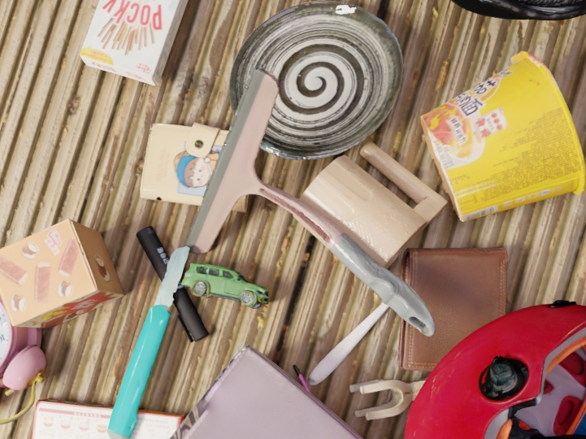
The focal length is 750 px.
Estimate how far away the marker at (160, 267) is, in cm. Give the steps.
Opposite edges: (143, 228), (201, 340)
Physical size across the line of sight: about 13.2 cm
Size in pixels = sqrt((201 - 143)^2 + (340 - 228)^2) = 126 px
Distance = focal length * physical size / size in pixels = 750 * 13.2 / 126 = 78.6 cm
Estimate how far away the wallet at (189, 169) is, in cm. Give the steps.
Opposite edges: (195, 123), (175, 203)
Physical size across the line of sight: about 8.7 cm
Size in pixels = sqrt((195 - 175)^2 + (203 - 123)^2) = 82 px
Distance = focal length * physical size / size in pixels = 750 * 8.7 / 82 = 79.6 cm
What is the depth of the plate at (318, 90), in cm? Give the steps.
Opposite edges: (229, 81), (401, 81)
Physical size across the line of sight: about 17.6 cm
Size in pixels = 401 - 229 = 172 px
Distance = focal length * physical size / size in pixels = 750 * 17.6 / 172 = 76.7 cm
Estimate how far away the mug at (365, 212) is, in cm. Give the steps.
Opposite edges: (330, 162), (415, 234)
Physical size across the line of sight: about 10.9 cm
Size in pixels = sqrt((415 - 330)^2 + (234 - 162)^2) = 111 px
Distance = focal length * physical size / size in pixels = 750 * 10.9 / 111 = 73.6 cm
